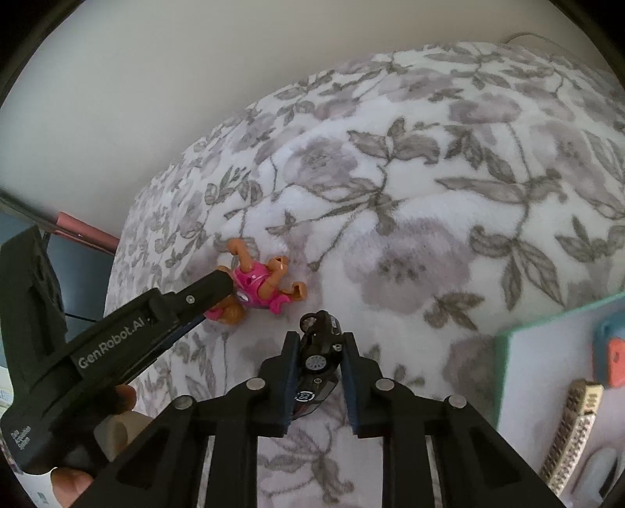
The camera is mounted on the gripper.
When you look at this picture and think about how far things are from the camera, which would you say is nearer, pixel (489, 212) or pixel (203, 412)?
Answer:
Pixel (203, 412).
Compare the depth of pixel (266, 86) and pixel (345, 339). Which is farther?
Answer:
Pixel (266, 86).
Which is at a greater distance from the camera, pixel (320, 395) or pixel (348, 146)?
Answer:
Pixel (348, 146).
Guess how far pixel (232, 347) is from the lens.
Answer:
About 187 millimetres.
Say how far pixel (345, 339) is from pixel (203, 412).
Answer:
About 69 millimetres.
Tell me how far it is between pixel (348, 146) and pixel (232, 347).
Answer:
About 193 millimetres.
